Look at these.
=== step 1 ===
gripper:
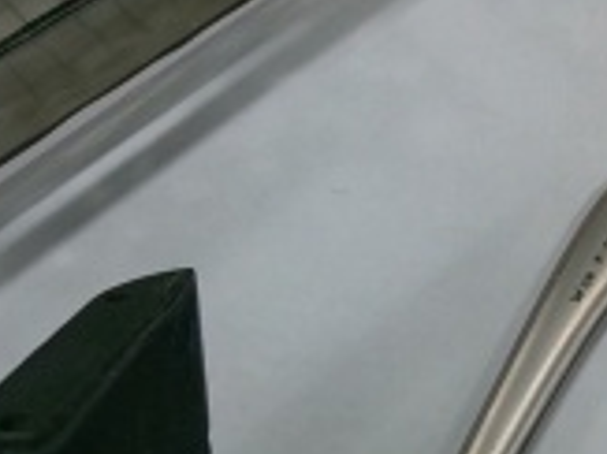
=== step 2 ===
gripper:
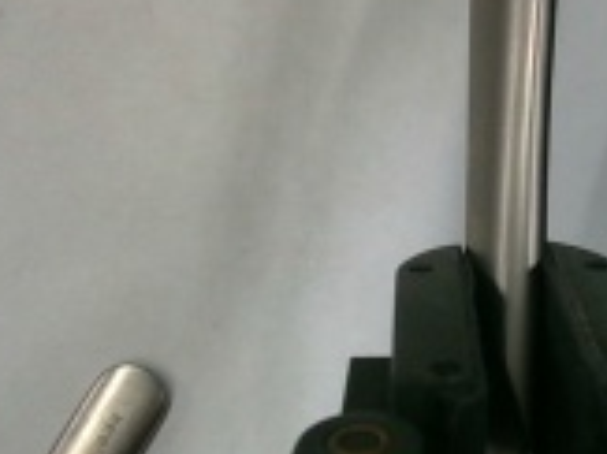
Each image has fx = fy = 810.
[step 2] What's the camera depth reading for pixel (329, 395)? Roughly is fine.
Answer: roughly 15 cm
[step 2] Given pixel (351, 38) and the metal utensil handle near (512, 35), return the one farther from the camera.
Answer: pixel (351, 38)
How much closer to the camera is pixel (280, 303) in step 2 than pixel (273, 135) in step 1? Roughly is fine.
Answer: 4 cm
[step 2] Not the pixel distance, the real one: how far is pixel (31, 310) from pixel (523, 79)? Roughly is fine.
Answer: roughly 10 cm
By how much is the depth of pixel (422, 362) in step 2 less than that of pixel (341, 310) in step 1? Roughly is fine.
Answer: 10 cm
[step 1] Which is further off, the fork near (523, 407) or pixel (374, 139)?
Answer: pixel (374, 139)
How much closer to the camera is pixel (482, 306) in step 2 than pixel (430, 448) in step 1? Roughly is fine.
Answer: 7 cm
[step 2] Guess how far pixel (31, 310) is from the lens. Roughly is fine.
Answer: roughly 15 cm
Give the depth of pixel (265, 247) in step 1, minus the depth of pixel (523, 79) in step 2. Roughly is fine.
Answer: 10 cm
